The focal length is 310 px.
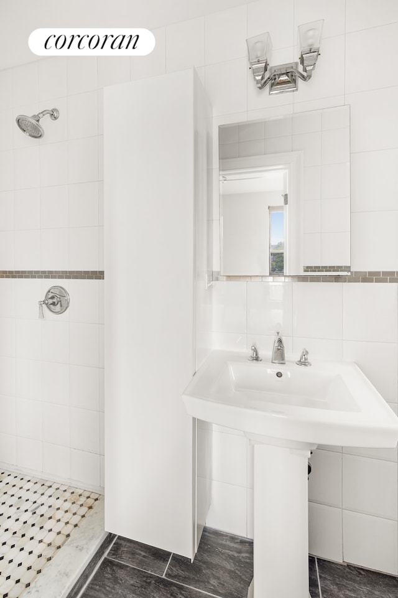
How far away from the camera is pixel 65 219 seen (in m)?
1.81

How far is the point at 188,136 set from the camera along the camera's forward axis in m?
1.25

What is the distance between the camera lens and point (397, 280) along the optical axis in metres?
1.29

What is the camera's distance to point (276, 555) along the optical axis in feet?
3.56

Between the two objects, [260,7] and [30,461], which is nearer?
[260,7]

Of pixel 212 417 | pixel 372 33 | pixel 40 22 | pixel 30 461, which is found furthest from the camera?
pixel 30 461

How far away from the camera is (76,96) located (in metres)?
1.75

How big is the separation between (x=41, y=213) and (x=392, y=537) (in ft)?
7.84

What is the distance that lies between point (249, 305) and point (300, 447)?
67 centimetres

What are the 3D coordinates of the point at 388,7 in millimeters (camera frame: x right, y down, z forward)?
(761, -1169, 1250)

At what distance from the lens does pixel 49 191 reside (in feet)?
6.03

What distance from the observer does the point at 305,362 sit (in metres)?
1.34

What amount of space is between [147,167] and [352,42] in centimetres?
100

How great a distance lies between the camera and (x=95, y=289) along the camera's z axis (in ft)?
5.80

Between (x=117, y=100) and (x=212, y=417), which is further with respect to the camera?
(x=117, y=100)

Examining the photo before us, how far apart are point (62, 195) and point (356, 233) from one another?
1.57 m

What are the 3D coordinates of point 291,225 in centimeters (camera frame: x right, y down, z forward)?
(42, -33, 139)

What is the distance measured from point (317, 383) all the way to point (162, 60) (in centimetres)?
172

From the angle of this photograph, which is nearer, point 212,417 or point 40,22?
point 212,417

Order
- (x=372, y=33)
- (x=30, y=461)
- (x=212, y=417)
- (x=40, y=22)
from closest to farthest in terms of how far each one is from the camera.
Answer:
1. (x=212, y=417)
2. (x=372, y=33)
3. (x=40, y=22)
4. (x=30, y=461)

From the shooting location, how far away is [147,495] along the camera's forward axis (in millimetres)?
1367

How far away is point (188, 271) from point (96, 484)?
1.43 metres

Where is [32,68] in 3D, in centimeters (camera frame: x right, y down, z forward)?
(-99, -137, 185)
